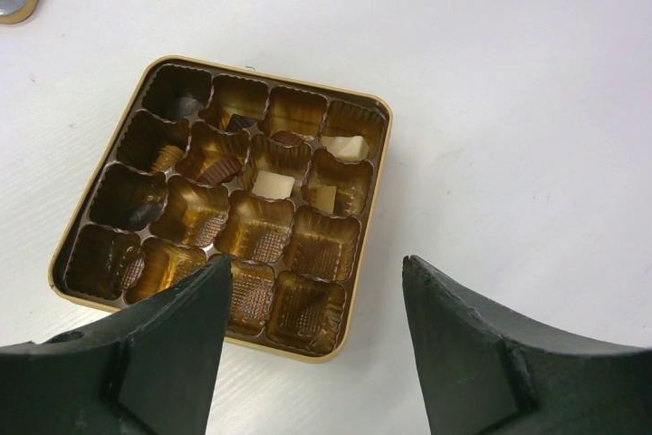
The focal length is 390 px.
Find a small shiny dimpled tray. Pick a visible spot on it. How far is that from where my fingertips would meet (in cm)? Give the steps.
Where the fingertips would meet: at (316, 263), depth ≈ 15.0 cm
Small shiny dimpled tray: at (238, 174), depth ≈ 26.0 cm
Ahead = object depth - fingertip depth = 26.0 - 15.0 = 11.0 cm
Right of the fingertips ≈ -5.3 cm
Down from the fingertips ≈ -4.6 cm
Total distance = sqrt(ahead^2 + right^2 + down^2) = sqrt(11.0^2 + (-5.3)^2 + (-4.6)^2) = 13.0 cm
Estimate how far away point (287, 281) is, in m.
0.266
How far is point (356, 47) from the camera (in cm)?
35.9
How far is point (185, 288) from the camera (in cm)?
10.6
